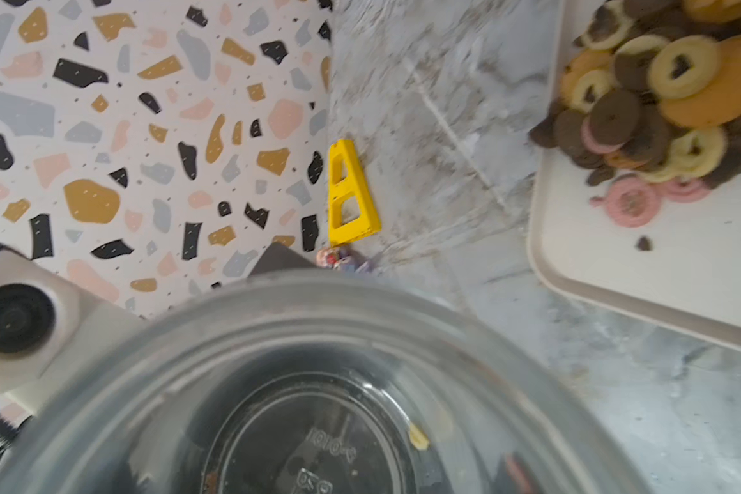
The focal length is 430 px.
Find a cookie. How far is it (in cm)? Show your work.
Pixel: (693, 74)
Opposite edges: (665, 46), (704, 88)
Span in the image = √((704 - 665)² + (88 - 46)²) = 57 px
Real span ≈ 3.0 cm
Depth = focal length × real span / span in the image = 430 × 3.0 / 57 = 22.6 cm
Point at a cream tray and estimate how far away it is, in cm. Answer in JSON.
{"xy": [704, 273], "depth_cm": 24.9}
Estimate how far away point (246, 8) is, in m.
0.616
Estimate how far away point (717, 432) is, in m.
0.246
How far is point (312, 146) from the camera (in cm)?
69.8
